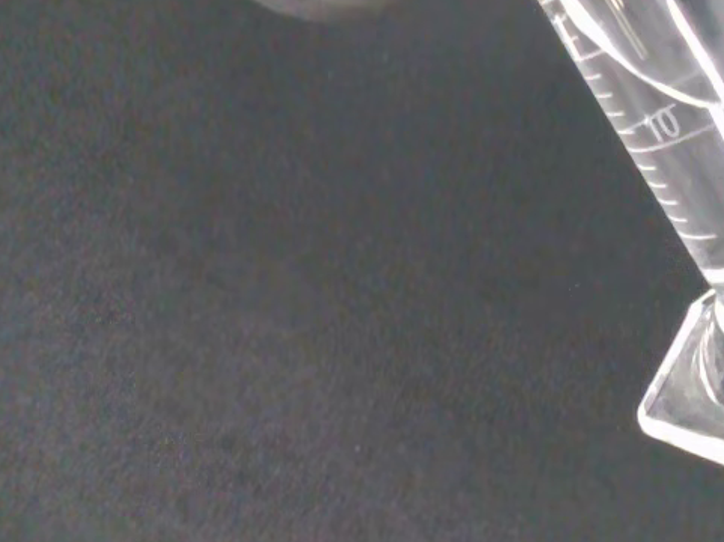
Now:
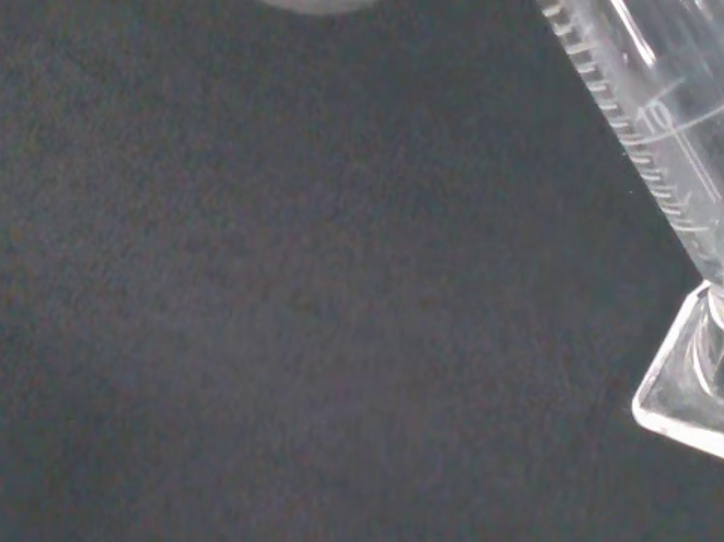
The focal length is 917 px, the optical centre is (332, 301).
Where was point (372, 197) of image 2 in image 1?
[438, 408]
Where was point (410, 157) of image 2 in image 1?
[484, 365]
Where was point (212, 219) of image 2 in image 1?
[254, 414]
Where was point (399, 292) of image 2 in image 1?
[464, 529]
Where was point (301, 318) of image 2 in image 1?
out of view
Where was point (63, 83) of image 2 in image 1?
[118, 254]
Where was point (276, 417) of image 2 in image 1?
out of view
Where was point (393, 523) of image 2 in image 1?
out of view
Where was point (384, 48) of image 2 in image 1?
[461, 243]
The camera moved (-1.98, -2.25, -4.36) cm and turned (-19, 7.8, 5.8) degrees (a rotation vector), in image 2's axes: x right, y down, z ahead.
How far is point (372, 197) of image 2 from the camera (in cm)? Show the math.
Same point in image 1: (438, 408)
Lens distortion: small
Corrected for the turn = (438, 408) rotated by (19, -7.8, -5.8) degrees = (307, 96)
Shift in y = 96 - 197 = -101 px
Pixels from centre = 96 - 301 = -205 px
Depth = (focal length × move down - pixels from centre × move ahead) / shift = (917 × (-2.25) - (-205) × (-4.36)) / (-101) = (-2063.25 - 893.8) / (-101) = -2957.05 / (-101) = 29.3 cm
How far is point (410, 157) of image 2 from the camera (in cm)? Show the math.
Same point in image 1: (484, 365)
Lens distortion: small
Corrected for the turn = (484, 365) rotated by (19, -7.8, -5.8) degrees = (350, 47)
Shift in y = 47 - 157 = -110 px
Pixels from centre = 47 - 301 = -254 px
Depth = (focal length × move down - pixels from centre × move ahead) / shift = (917 × (-2.25) - (-254) × (-4.36)) / (-110) = (-2063.25 - 1107.44) / (-110) = -3170.69 / (-110) = 28.8 cm
